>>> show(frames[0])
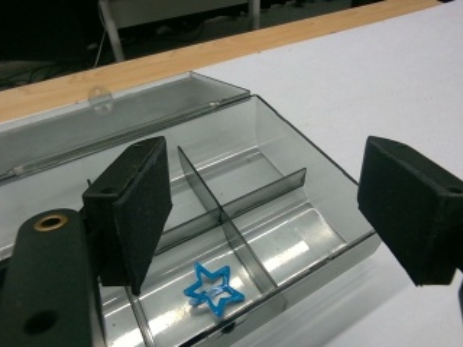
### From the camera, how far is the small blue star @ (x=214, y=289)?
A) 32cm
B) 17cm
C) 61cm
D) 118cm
B) 17cm

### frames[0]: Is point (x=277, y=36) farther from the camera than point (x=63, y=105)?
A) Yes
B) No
A) Yes

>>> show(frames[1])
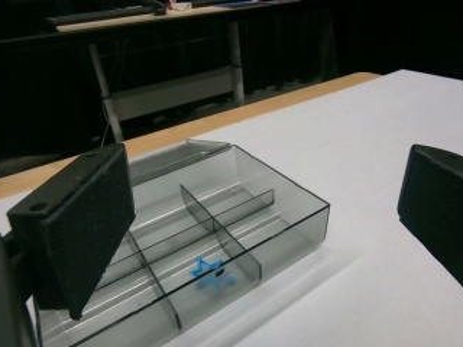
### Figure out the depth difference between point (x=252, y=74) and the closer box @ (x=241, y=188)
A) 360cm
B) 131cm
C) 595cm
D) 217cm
D) 217cm

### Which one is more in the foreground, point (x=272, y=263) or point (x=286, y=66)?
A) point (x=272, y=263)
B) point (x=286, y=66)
A) point (x=272, y=263)

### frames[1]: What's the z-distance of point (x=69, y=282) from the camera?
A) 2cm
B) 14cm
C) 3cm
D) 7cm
D) 7cm

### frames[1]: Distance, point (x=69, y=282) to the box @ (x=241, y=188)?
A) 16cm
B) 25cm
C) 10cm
B) 25cm

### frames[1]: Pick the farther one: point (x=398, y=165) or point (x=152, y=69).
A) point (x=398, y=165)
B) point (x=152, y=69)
B) point (x=152, y=69)

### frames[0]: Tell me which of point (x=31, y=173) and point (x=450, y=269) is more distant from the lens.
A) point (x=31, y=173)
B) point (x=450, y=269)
A) point (x=31, y=173)

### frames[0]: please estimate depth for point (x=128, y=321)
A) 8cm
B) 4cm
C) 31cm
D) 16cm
D) 16cm

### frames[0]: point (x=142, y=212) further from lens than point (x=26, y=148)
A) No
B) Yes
A) No

